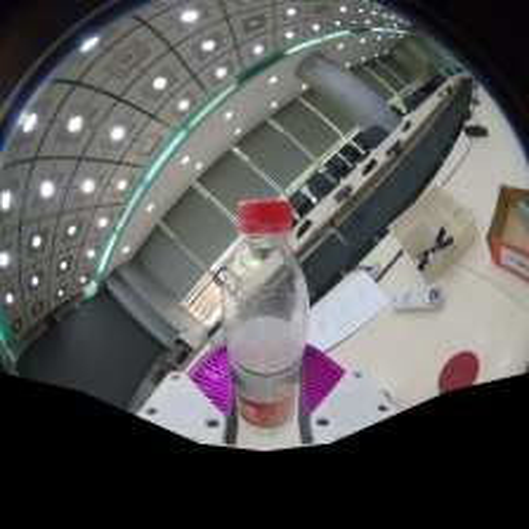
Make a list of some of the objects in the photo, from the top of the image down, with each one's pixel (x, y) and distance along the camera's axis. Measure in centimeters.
black office chair: [376, 135], 238.7 cm
black office chair: [348, 152], 474.5 cm
black office chair: [336, 166], 474.3 cm
black office chair: [319, 185], 461.1 cm
black conference microphone: [343, 192], 169.9 cm
black office chair: [301, 204], 483.6 cm
white remote control: [423, 298], 33.9 cm
white paper sheet: [360, 301], 55.9 cm

